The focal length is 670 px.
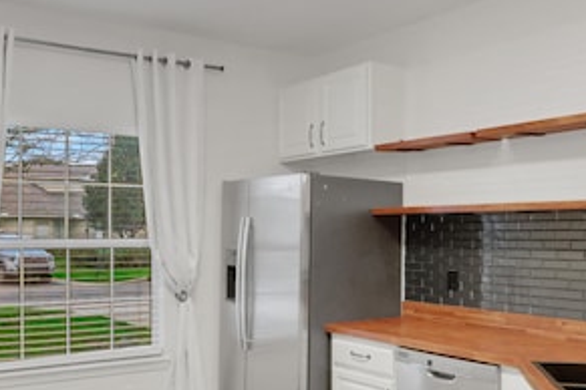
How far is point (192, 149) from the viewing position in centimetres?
425

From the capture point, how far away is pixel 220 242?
445cm

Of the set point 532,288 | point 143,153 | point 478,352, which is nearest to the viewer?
point 478,352

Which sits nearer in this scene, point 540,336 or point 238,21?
point 540,336

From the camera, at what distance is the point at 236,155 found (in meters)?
4.60

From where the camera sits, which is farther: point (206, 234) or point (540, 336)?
point (206, 234)

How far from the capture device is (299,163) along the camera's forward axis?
192 inches

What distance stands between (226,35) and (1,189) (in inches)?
68.4

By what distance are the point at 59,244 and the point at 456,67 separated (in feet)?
8.33

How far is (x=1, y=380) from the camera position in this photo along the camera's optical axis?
3.65 metres

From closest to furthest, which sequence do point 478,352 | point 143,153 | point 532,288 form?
point 478,352 → point 532,288 → point 143,153

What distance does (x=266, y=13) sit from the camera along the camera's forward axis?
157 inches

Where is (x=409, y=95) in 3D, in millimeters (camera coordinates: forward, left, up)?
(4187, -718, 611)

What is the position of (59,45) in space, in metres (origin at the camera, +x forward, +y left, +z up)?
(3.92, 1.37, 0.88)

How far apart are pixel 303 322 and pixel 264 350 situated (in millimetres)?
396

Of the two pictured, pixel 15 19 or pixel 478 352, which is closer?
pixel 478 352

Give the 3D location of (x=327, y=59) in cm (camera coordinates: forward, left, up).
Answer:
(489, -24, 98)

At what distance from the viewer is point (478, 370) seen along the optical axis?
2.88m

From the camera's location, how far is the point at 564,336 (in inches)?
128

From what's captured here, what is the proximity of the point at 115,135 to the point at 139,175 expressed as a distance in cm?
29

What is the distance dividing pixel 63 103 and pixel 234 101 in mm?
1175

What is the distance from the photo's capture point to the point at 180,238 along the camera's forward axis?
421 cm

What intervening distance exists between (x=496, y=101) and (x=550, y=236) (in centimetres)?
78
